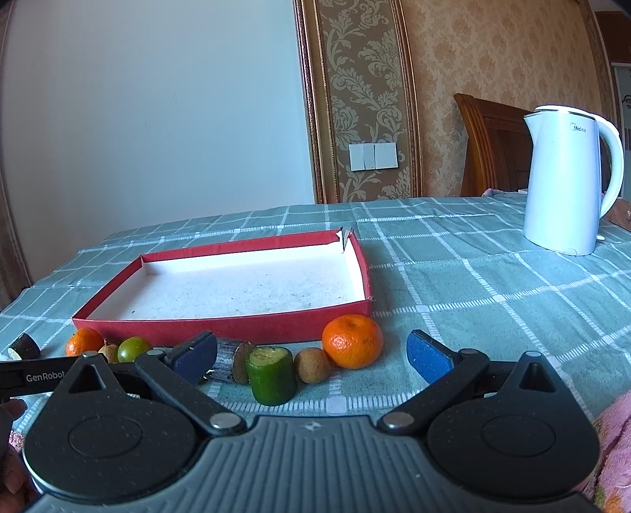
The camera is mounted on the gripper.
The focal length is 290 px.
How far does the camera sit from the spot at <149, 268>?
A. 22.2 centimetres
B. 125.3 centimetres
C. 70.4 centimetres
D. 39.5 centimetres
D.

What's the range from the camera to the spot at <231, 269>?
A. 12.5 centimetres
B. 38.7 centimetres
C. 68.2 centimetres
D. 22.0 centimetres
B.

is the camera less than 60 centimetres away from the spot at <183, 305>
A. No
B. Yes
B.

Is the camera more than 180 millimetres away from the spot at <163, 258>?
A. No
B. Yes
B.

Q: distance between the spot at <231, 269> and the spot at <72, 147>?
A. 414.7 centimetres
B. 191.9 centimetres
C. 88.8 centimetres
C.

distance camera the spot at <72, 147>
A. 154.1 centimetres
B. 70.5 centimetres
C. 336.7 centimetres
B.

